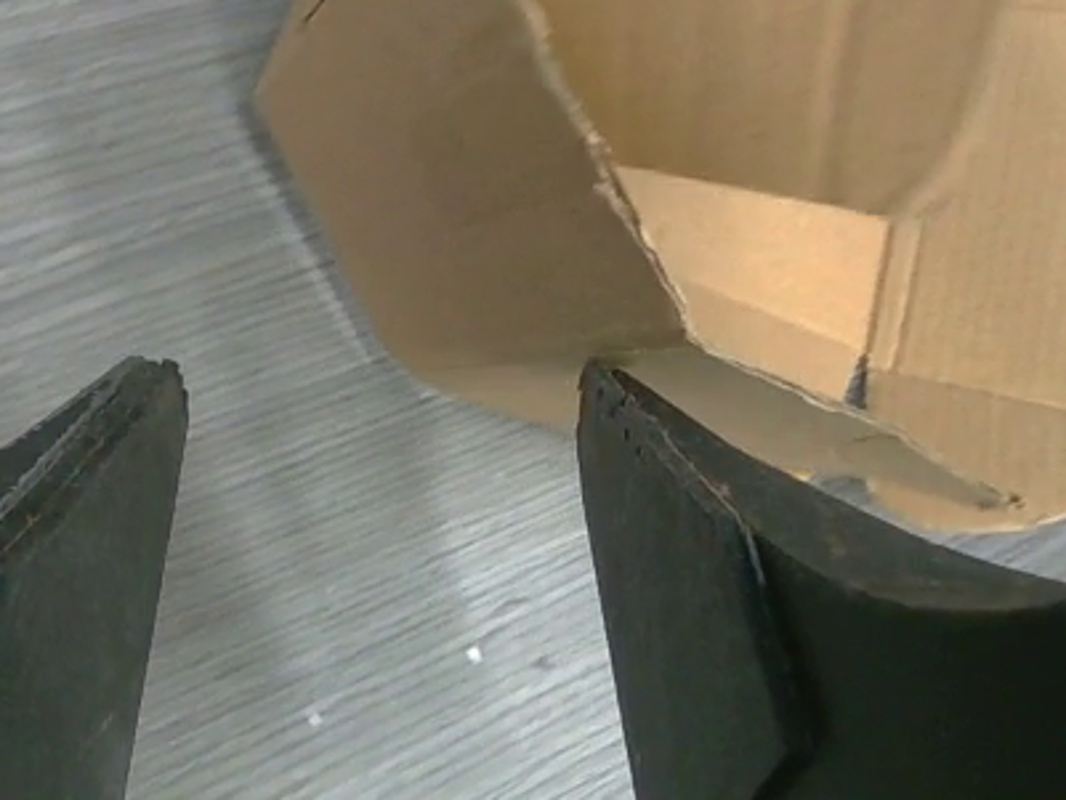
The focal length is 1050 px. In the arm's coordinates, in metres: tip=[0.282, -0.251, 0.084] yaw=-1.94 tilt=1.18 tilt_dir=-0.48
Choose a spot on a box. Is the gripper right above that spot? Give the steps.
Box: at (721, 59)
Going straight down, the gripper lands at: (297, 446)
Gap right in the image ≈ 0.029 m
Gap up in the image ≈ 0.031 m
Image right, in the arm's axes = (cos(yaw), sin(yaw)) = (cos(-1.94), sin(-1.94)) = (-0.361, -0.933)
Image up, in the arm's axes = (-sin(yaw), cos(yaw)) = (0.933, -0.361)
Move = gap right × image right + gap up × image up = 0.029 × (-0.361, -0.933) + 0.031 × (0.933, -0.361) = (0.018, -0.038) m
Target = tip + move = (0.282, -0.251) + (0.018, -0.038) = (0.300, -0.289) m
Distance to move = √(0.018² + (-0.038)²) = 0.042 m
Lined up (within 0.02 m)? 0.042 ≥ 0.02, so no
